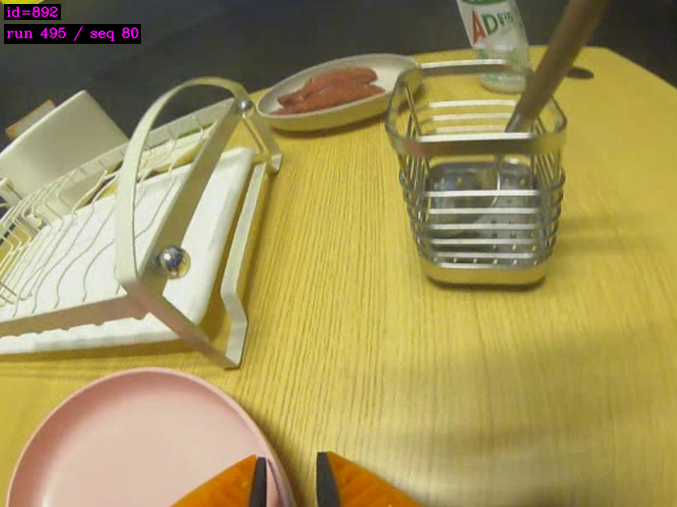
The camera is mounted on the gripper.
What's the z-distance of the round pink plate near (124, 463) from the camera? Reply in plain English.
Maybe 16.4 centimeters.

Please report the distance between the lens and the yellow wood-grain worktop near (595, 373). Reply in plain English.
About 13.9 centimeters from the camera.

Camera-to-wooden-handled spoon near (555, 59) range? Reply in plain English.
Maybe 11.9 centimeters.

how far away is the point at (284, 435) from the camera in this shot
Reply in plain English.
Roughly 16.2 centimeters.

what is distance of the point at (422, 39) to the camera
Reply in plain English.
Depth: 53.2 centimeters.

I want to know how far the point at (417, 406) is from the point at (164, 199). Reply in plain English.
Around 35.8 centimeters, point to point.

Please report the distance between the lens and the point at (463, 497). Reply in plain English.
That's 11.8 centimeters.

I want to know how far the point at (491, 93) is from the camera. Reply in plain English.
Around 38.2 centimeters.

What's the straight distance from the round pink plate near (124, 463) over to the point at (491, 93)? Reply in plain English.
That's roughly 49.3 centimeters.

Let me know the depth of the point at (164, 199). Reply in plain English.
Looks like 39.6 centimeters.

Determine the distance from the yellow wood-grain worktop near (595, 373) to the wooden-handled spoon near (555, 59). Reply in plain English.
Around 14.8 centimeters.

